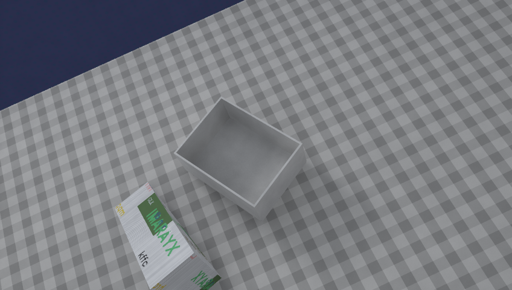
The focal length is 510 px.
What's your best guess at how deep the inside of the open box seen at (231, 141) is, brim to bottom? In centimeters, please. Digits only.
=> 4.1
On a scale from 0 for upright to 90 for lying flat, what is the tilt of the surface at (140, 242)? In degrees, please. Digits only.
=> 55
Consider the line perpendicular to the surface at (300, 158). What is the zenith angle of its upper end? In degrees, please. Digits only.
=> 90
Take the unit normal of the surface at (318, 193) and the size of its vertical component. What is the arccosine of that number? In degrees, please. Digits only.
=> 0
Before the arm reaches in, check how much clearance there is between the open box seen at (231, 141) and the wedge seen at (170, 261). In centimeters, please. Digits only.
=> 4.0
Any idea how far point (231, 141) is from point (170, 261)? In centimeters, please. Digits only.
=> 17.7
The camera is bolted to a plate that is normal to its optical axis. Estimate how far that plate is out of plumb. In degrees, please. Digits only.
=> 62
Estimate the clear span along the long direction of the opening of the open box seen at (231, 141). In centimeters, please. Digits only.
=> 10.1
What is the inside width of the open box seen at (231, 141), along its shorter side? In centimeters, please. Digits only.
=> 7.5
